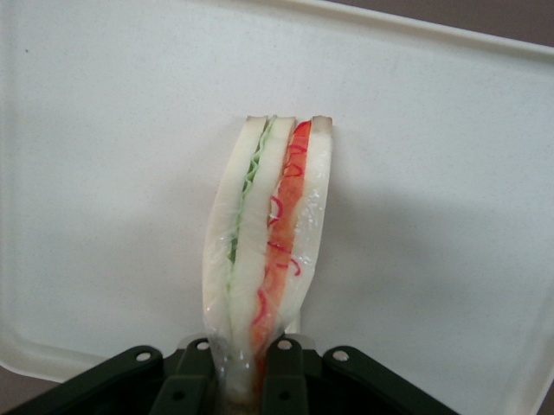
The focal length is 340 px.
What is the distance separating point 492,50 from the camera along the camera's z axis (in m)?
0.18

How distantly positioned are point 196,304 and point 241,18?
0.18 m

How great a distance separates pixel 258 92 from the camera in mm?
191

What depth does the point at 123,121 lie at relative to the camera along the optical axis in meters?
0.20

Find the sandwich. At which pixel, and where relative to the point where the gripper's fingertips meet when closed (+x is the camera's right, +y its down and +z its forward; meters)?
[268, 234], offset (0.008, -0.043, -0.030)

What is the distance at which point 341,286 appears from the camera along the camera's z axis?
0.21 meters

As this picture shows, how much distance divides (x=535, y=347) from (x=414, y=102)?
176mm

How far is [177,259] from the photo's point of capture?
218 mm

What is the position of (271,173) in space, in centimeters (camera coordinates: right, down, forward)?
(-0.4, -1.7, 14.9)

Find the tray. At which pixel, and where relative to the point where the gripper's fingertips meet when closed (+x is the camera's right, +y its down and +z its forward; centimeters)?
[104,173], offset (-9.7, -7.6, 4.4)

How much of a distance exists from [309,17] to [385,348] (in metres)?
0.21

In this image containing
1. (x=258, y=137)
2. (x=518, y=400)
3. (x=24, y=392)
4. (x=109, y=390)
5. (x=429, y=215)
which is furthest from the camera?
(x=24, y=392)

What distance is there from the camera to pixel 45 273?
22.7 cm

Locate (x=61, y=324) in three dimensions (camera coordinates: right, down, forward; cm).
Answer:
(-15.4, 8.0, 23.6)

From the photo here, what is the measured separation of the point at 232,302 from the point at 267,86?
0.408 feet

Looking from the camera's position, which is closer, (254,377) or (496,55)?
(254,377)

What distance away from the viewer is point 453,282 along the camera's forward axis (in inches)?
8.26

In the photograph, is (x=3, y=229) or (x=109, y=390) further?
(x=3, y=229)

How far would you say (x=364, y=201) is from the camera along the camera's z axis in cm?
20.1
